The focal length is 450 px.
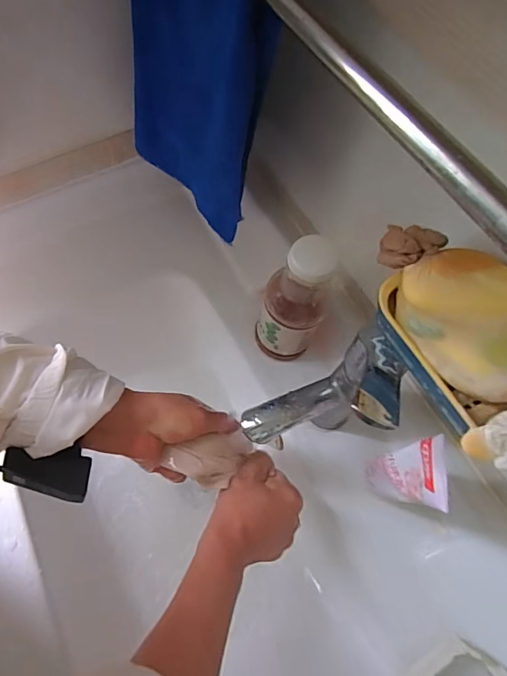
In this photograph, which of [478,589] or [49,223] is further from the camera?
[49,223]

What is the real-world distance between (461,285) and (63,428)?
29.4 cm

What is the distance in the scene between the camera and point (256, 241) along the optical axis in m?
0.57

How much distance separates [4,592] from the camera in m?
0.41

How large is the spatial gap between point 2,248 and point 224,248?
29.6cm

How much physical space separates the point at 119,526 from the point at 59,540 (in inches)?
2.88

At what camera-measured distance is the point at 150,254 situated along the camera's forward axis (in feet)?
1.92

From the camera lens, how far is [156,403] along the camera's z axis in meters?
0.40

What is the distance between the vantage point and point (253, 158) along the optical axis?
1.745 ft

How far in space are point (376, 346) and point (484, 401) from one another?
7.6cm

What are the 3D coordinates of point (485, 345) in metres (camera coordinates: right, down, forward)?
(0.134, 0.001, 0.312)

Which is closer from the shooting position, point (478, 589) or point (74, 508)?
point (478, 589)

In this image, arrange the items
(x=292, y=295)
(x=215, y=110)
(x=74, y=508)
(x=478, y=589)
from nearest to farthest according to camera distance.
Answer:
(x=215, y=110) < (x=292, y=295) < (x=478, y=589) < (x=74, y=508)

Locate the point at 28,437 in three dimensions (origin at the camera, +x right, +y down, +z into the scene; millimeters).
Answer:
(-180, 77, 334)

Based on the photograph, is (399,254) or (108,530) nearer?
(399,254)

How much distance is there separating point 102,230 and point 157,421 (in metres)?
0.31

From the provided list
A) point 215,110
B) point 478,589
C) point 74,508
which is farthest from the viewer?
point 74,508

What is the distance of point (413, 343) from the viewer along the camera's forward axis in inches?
13.09

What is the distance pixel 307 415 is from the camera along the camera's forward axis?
0.42 m

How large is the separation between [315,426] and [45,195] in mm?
447

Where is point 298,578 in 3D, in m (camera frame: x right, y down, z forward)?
(0.038, 0.259, 0.545)

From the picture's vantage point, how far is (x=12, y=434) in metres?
0.33

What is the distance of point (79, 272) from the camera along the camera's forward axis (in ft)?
1.84
